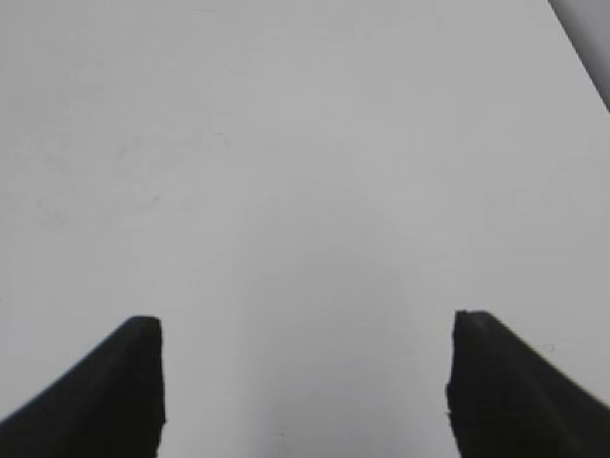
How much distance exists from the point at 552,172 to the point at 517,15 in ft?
0.645

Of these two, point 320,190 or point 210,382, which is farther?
point 320,190

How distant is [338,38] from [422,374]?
318mm

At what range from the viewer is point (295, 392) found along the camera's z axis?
0.360 metres

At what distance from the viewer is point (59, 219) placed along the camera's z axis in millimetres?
425

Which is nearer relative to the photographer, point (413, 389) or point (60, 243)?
point (413, 389)

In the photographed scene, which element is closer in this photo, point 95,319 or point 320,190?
point 95,319

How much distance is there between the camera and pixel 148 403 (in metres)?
0.109

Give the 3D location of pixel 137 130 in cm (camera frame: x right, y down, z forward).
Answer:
(-12.7, -7.5, 47.8)

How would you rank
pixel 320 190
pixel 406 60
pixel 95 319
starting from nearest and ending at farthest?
pixel 95 319 → pixel 320 190 → pixel 406 60

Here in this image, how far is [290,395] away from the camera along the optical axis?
359 mm

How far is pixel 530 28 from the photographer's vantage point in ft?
1.886

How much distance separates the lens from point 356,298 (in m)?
0.399

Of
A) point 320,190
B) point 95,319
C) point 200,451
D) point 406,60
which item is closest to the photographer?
point 200,451

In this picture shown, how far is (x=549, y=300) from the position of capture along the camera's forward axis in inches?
15.79

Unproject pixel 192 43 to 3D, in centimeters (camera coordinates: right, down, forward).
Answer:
(-9.7, -15.9, 54.1)

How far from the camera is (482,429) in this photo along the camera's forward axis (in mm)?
104

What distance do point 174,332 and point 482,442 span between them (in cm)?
29.7

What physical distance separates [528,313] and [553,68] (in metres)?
0.254

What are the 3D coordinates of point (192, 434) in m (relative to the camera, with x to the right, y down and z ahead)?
(-0.062, 0.113, 0.344)

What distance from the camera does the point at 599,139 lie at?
0.491m

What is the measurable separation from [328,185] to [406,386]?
0.520 ft

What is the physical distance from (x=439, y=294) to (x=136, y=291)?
193 millimetres
